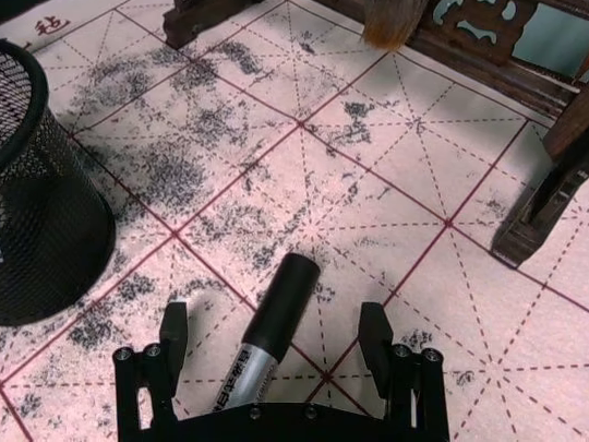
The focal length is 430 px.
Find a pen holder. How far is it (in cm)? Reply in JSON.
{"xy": [51, 223], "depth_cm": 17.5}
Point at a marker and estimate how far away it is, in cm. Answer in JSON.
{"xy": [267, 338], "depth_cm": 17.9}
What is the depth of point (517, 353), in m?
0.185
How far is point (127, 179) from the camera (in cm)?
24.8
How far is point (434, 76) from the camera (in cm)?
28.7
